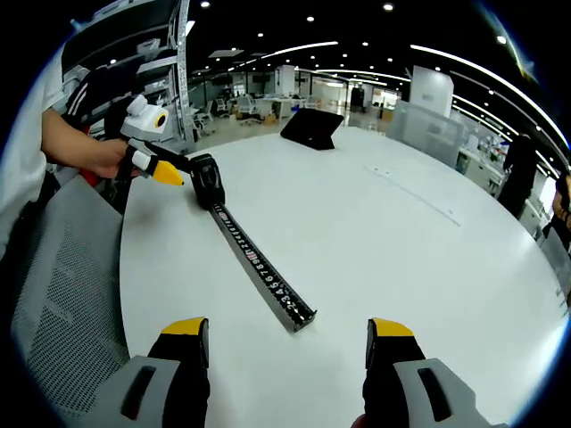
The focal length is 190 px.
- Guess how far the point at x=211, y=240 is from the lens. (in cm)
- 25.2 centimetres
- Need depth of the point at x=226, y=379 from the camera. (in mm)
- 122 millimetres
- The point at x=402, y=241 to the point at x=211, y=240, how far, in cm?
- 28.9 centimetres
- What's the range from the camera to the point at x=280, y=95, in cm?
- 442.5 centimetres
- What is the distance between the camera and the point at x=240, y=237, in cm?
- 24.5 centimetres
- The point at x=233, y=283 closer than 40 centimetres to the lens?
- Yes
